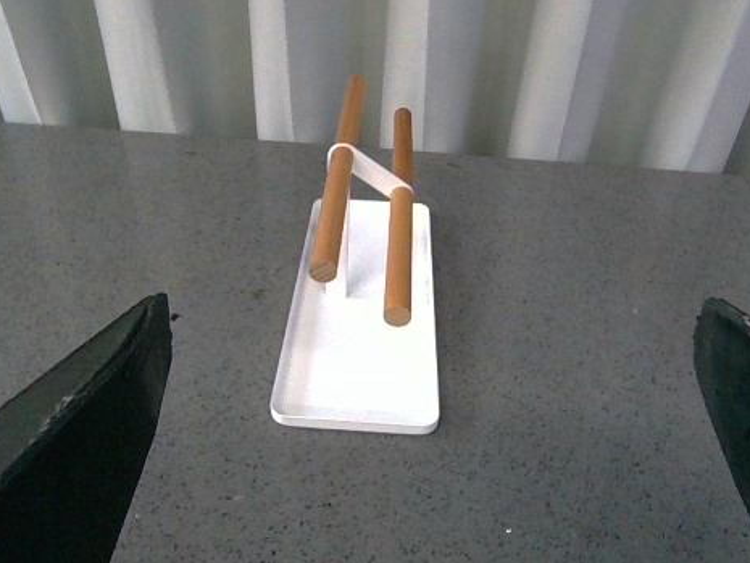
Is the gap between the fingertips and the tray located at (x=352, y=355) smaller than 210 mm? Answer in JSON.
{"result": false}
